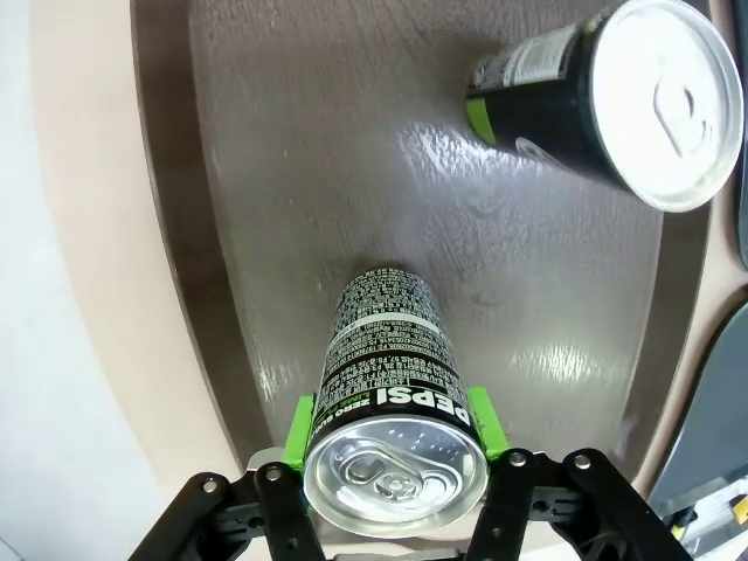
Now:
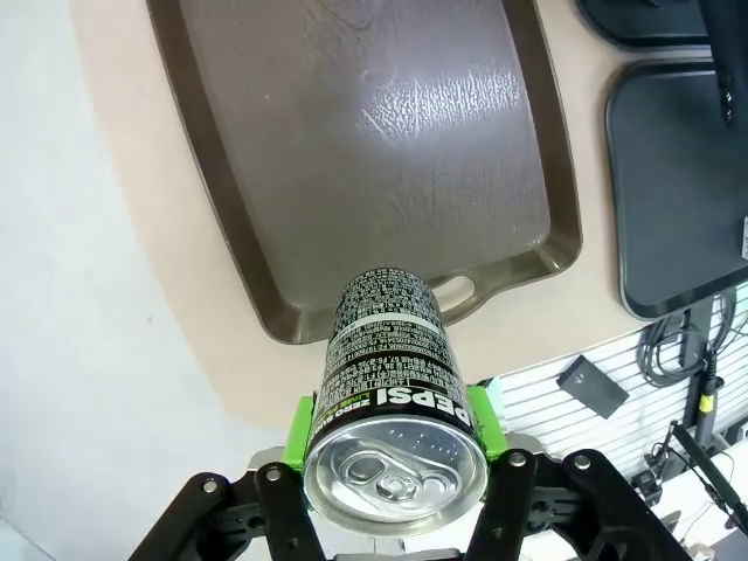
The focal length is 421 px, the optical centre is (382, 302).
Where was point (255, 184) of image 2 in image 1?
[280, 387]
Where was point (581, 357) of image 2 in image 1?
hidden
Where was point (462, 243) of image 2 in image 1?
hidden
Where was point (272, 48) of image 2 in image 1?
[338, 211]
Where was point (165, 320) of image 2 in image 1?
[145, 480]
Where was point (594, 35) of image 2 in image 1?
[732, 255]
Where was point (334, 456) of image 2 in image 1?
moved
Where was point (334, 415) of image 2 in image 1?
on the gripper
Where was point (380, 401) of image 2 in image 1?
on the gripper
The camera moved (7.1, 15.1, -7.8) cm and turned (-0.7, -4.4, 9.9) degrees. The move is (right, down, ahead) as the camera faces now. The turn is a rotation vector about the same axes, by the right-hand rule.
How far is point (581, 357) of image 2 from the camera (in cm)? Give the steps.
In image 1: hidden, so can't triangulate
Estimated depth ≈ 60.6 cm
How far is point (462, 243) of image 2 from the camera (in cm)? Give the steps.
In image 1: hidden, so can't triangulate
Estimated depth ≈ 35.8 cm
